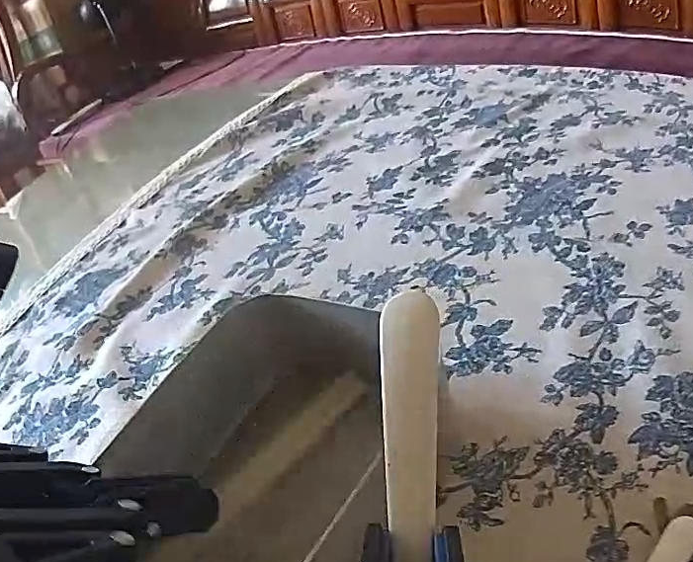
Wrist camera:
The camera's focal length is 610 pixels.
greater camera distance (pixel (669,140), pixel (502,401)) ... pixel (669,140)
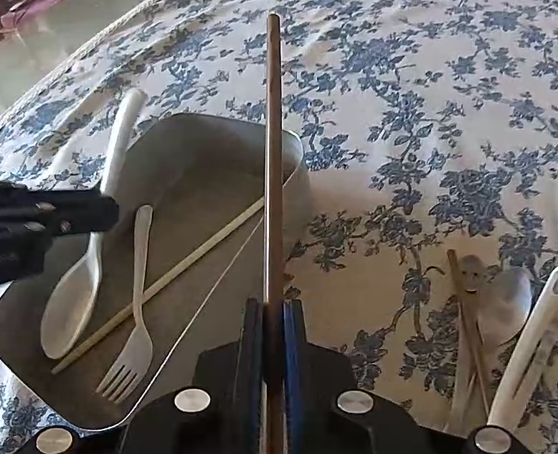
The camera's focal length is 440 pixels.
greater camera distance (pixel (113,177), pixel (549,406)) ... pixel (113,177)
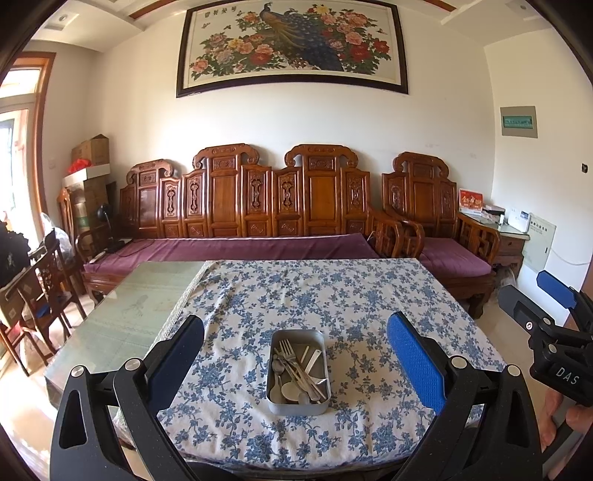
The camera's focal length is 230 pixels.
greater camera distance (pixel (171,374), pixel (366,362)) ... pixel (366,362)
